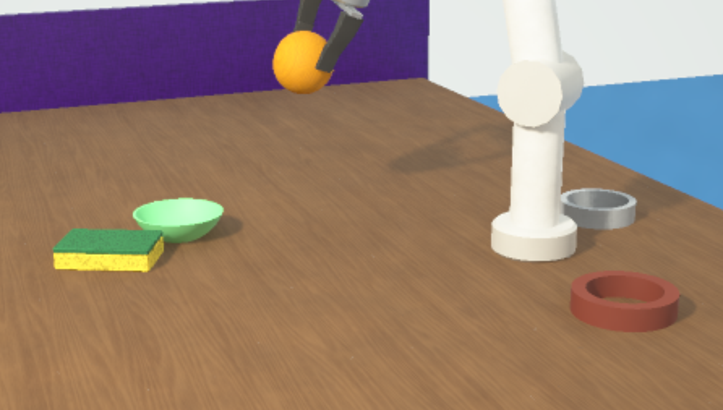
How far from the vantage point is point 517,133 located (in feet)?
4.165

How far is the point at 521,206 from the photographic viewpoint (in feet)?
4.222

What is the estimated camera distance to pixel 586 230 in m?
1.389

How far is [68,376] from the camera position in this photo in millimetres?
1003

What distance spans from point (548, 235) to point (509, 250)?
4.7cm

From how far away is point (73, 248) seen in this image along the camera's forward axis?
4.115ft

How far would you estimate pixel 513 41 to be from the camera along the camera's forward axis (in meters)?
1.243

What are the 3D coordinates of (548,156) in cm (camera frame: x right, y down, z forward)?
(20.6, -5.3, 126.3)

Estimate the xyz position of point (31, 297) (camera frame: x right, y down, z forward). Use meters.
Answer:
(-0.350, 0.098, 1.186)

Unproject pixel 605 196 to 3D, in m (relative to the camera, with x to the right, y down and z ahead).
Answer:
(0.311, -0.010, 1.466)

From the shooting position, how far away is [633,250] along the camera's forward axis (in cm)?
132.2

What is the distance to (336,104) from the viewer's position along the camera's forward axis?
2.088 metres

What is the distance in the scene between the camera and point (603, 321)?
110.4 centimetres

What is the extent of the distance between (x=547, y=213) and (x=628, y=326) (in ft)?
0.722
